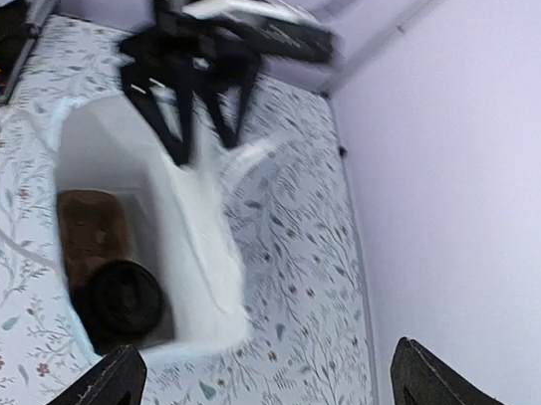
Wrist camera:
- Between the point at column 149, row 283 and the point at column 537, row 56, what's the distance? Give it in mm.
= 693
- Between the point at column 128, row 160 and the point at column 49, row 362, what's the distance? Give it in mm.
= 284
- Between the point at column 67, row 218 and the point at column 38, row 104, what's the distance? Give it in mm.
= 223
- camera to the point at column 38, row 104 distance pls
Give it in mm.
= 446
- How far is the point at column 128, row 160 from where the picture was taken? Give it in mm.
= 354
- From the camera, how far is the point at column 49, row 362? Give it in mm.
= 339
